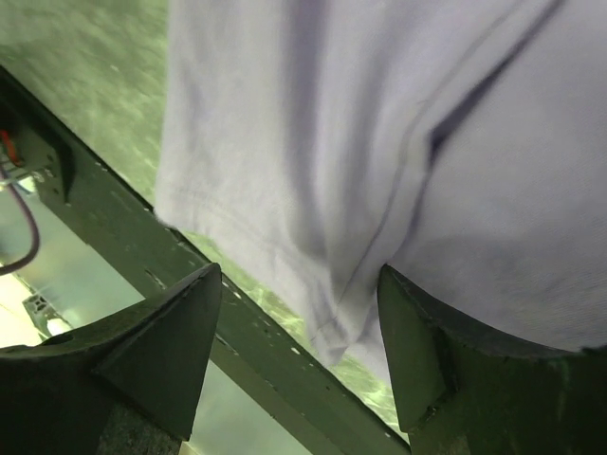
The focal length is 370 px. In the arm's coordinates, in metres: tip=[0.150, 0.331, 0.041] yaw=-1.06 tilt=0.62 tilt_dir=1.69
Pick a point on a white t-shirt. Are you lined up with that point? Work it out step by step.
White t-shirt: at (306, 106)
Where the gripper would land if lowered straight down: (320, 249)
Gap right in the image ≈ -0.010 m
Gap up in the image ≈ 0.058 m
Image right, in the arm's axes = (cos(yaw), sin(yaw)) = (cos(-1.06), sin(-1.06)) = (0.489, -0.872)
Image up, in the arm's axes = (-sin(yaw), cos(yaw)) = (0.872, 0.489)
Move = gap right × image right + gap up × image up = -0.010 × (0.489, -0.872) + 0.058 × (0.872, 0.489) = (0.046, 0.037) m
Target = tip + move = (0.150, 0.331) + (0.046, 0.037) = (0.196, 0.368) m
Distance to move = √(0.046² + 0.037²) = 0.059 m
Lined up (within 0.02 m)? 0.059 ≥ 0.02, so no
